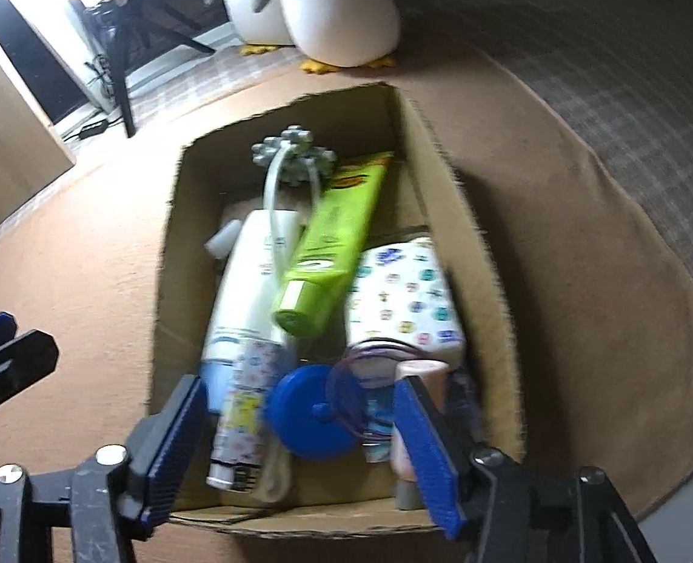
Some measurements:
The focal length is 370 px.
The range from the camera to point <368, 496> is 0.176 metres.
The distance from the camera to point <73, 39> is 0.356 metres.
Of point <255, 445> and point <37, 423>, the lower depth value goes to point <255, 445>.
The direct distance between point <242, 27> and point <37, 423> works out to 0.518 metres.
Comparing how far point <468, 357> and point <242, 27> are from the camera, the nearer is point <468, 357>.
